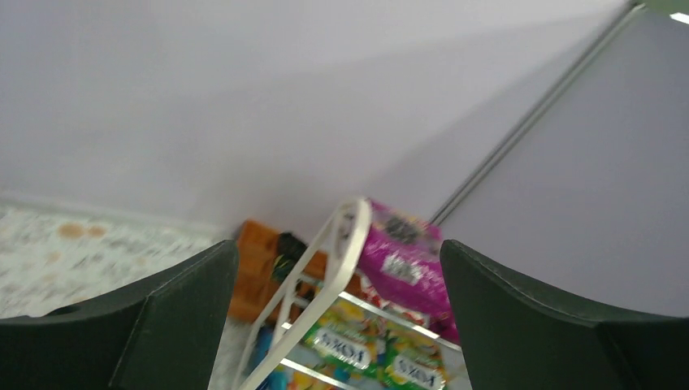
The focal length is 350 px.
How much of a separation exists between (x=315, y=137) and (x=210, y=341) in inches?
27.60

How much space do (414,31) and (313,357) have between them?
2.050ft

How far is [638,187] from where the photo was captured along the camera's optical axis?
2.431 ft

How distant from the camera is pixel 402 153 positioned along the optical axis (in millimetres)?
909

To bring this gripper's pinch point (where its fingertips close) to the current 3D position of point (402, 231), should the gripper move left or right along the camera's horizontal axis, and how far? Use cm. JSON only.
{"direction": "right", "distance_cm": 8.0}

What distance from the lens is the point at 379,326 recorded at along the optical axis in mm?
603

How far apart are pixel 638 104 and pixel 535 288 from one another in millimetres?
935

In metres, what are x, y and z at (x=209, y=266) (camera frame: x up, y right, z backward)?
(-0.022, -0.045, -0.115)

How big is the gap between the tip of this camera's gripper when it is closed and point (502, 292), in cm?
7.2

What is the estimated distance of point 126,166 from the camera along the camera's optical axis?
0.694m

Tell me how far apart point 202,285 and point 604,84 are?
102.5 cm

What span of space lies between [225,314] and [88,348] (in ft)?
0.241

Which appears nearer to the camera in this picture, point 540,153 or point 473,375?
point 473,375

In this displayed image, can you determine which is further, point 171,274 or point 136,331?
point 171,274

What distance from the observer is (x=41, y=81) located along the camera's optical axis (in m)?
0.550

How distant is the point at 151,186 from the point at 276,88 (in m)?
0.342

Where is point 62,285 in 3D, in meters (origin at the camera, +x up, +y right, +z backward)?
(-0.147, -0.482, -0.586)

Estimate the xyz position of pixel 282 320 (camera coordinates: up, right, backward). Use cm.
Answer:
(-18.8, -9.9, -53.9)

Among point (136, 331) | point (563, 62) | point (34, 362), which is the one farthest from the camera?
point (563, 62)

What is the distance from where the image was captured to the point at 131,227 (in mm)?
745

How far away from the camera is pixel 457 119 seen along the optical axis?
2.917 feet

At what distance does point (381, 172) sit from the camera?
935 millimetres

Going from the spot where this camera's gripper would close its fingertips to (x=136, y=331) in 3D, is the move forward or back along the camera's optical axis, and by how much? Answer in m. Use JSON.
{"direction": "back", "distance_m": 0.074}

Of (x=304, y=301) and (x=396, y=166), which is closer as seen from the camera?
(x=304, y=301)

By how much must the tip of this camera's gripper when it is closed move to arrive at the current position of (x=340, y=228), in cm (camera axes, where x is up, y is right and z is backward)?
(-2.3, -0.7, -34.4)

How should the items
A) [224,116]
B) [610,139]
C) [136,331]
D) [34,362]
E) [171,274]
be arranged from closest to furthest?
[34,362]
[136,331]
[171,274]
[224,116]
[610,139]

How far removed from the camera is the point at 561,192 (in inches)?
33.84
